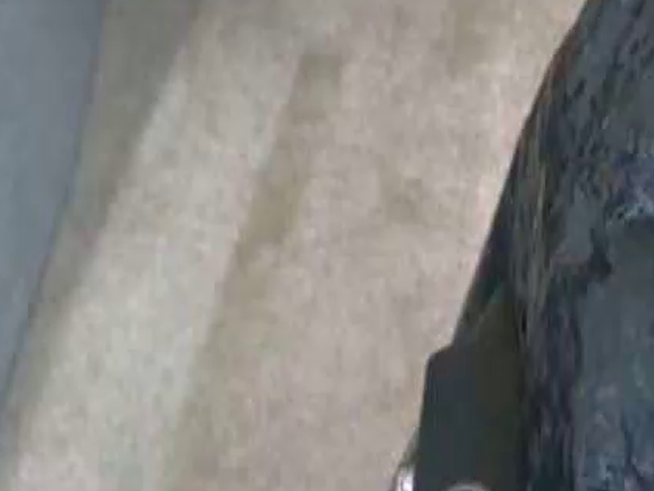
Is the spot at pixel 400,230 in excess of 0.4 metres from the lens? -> yes
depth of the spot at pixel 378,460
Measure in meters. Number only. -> 0.516
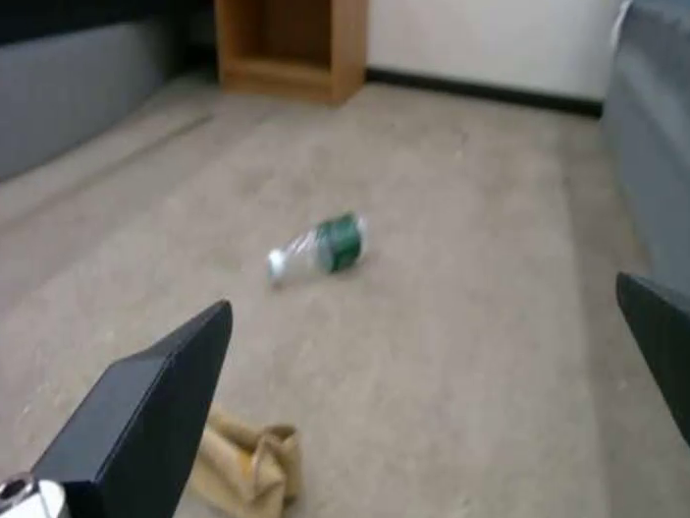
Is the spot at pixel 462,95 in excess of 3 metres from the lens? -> no
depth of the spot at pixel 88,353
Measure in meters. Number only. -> 0.624
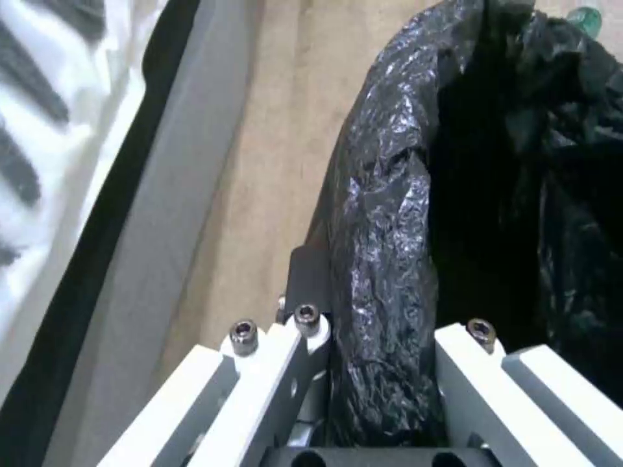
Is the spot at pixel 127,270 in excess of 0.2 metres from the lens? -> yes
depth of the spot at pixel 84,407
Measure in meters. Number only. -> 0.384
